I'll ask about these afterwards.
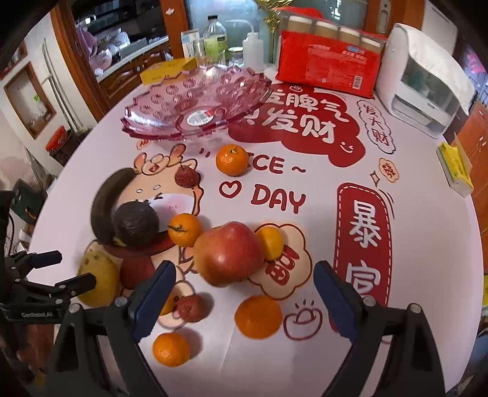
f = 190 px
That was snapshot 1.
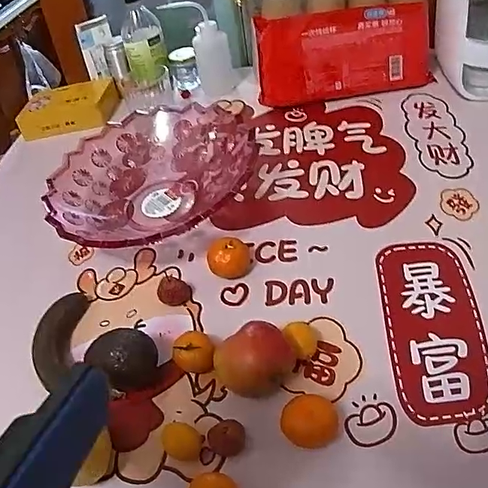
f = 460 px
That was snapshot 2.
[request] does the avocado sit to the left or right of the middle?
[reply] left
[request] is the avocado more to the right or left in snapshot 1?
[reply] left
